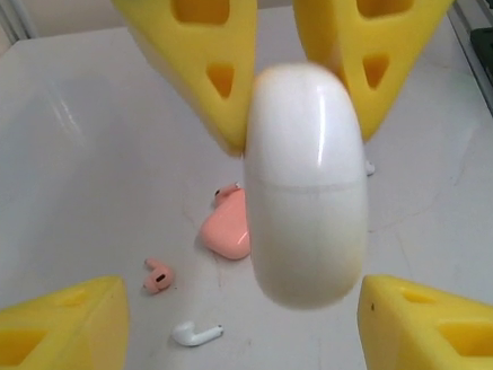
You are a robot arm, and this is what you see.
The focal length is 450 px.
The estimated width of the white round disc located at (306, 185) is 2.0 cm.
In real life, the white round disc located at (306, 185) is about 4.4 cm long.
